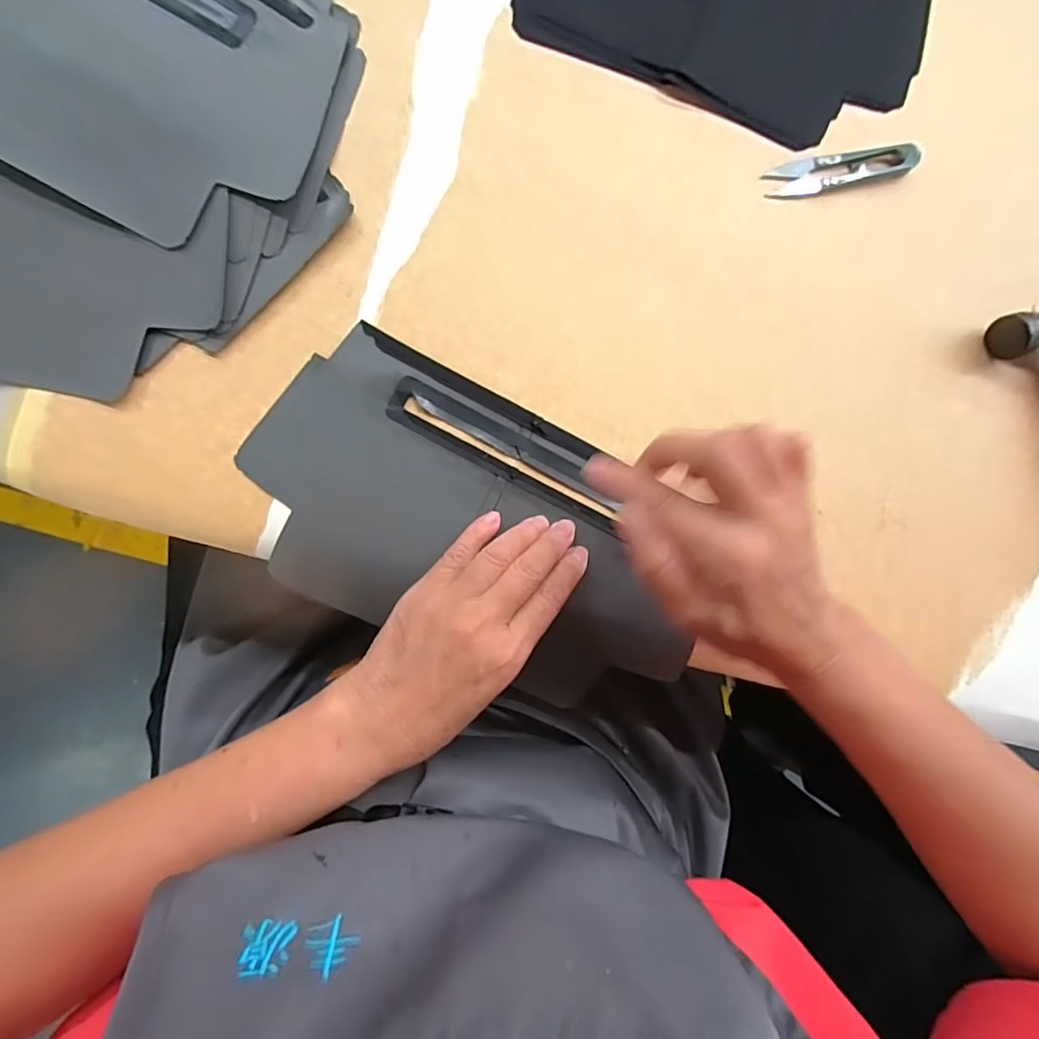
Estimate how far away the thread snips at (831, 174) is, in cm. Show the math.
Edges: (761, 180), (921, 153)
Physical size ≈ 10.8 cm
Apparent size = √((921 - 761)² + (180 - 153)²) = 162 px
Focal length ≈ 530 px
Distance from the camera = focal length · physical size / apparent size = 530 · 10.8 / 162 = 35.3 cm
